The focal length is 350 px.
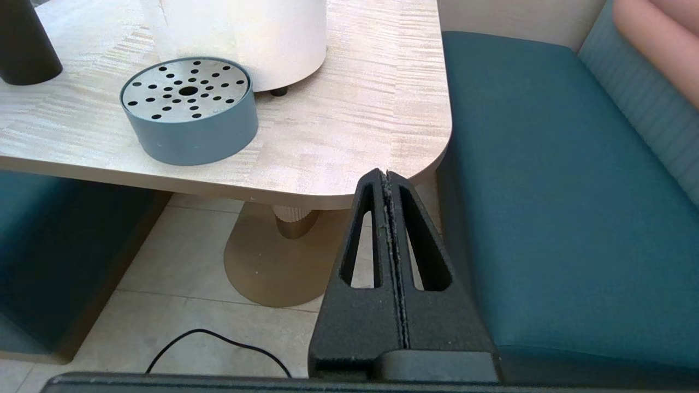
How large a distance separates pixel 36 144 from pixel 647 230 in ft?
3.25

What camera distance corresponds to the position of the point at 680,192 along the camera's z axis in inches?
30.69

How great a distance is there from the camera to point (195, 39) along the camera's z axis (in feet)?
1.20

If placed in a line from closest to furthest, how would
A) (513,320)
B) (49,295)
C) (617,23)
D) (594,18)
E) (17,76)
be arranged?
(17,76), (513,320), (49,295), (617,23), (594,18)

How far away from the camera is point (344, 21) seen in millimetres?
590

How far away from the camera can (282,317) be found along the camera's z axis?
97.0cm

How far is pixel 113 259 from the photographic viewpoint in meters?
0.96

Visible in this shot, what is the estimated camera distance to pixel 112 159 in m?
0.34

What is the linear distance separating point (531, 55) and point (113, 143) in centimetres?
130.2

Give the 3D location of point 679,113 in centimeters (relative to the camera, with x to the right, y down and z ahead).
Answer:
(82.2, -21.6, 86.5)

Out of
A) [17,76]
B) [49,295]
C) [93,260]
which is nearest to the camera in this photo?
[17,76]

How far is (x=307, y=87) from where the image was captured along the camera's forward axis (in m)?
0.44

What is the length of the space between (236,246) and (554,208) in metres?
0.89

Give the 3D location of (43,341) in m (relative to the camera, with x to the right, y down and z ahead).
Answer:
(-0.686, 0.318, 0.777)

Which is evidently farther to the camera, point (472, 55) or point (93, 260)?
point (472, 55)

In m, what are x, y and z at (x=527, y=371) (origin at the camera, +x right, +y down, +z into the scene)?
(0.298, 0.292, 0.587)

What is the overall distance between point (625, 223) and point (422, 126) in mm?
586

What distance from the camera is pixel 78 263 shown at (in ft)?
2.72

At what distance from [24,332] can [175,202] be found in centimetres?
57.3

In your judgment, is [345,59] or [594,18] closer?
[345,59]

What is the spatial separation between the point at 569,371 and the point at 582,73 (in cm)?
97.7

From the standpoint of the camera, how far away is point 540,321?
55.9cm

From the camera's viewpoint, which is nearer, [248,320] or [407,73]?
[407,73]
